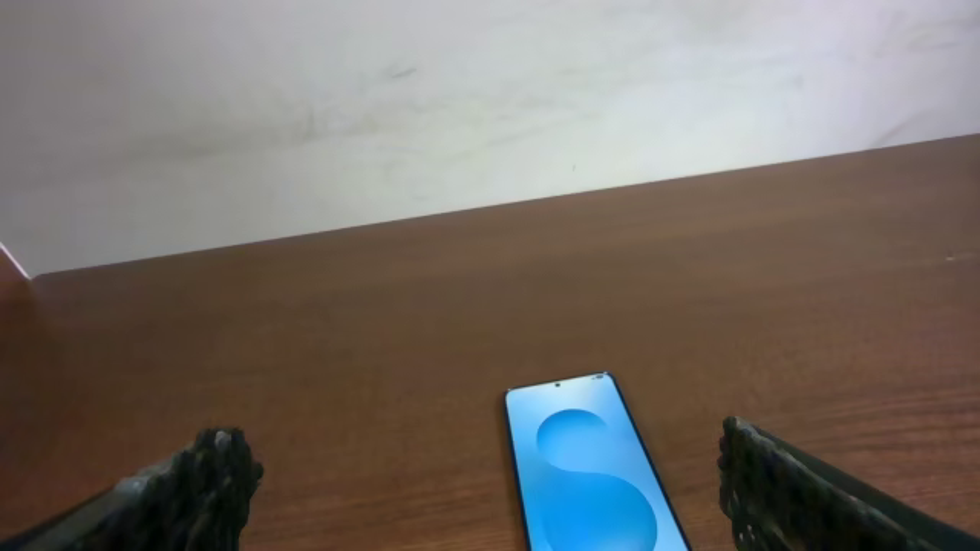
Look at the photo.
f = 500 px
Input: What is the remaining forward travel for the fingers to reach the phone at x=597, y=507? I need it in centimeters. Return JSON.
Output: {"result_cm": 10.5}
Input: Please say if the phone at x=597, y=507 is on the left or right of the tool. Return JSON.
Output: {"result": "right"}
